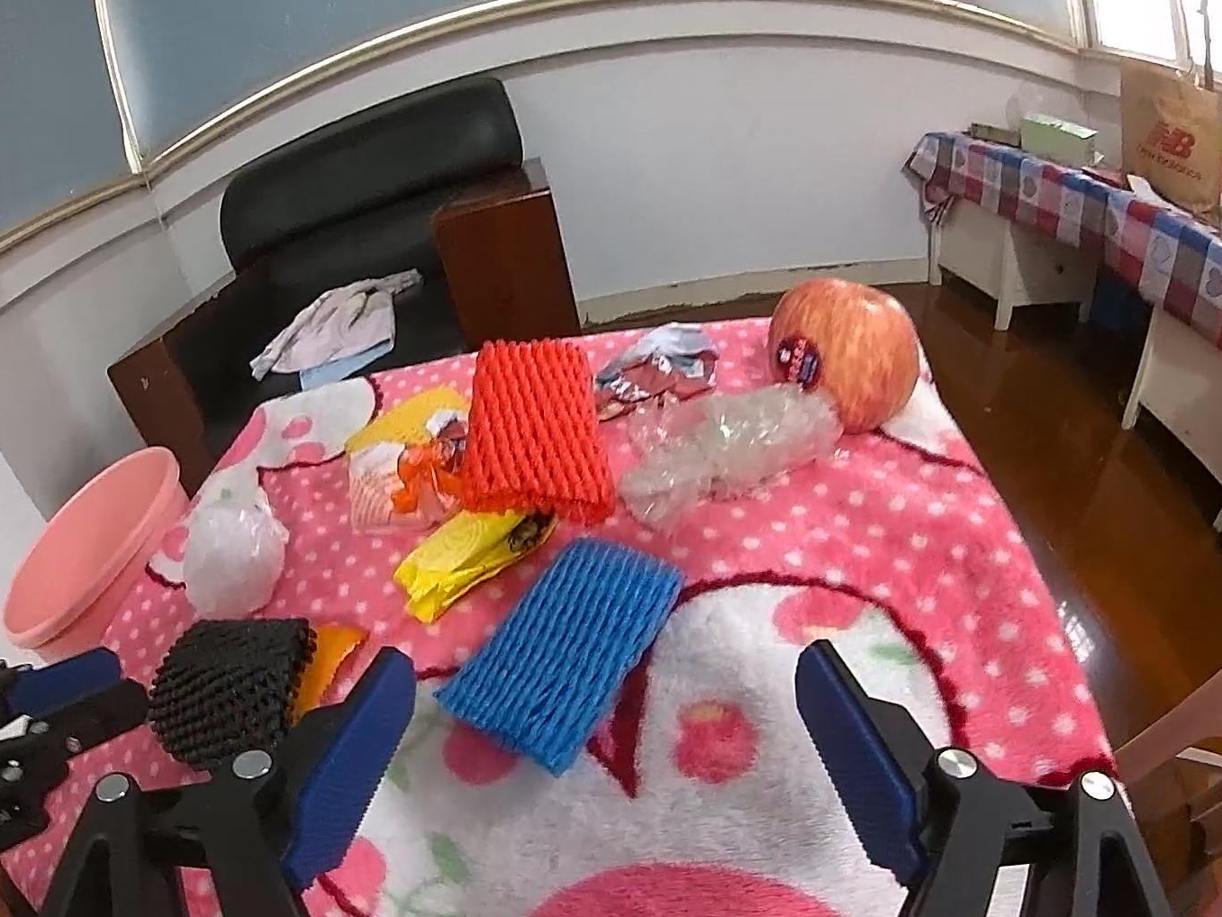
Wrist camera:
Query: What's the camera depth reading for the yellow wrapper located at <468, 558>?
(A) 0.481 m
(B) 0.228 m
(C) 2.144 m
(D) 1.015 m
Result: B
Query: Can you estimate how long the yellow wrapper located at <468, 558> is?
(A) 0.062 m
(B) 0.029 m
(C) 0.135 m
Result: A
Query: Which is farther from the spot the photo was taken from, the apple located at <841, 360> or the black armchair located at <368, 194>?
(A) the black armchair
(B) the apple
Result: A
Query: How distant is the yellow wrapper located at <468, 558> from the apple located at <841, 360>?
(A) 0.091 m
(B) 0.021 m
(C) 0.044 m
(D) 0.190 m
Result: D
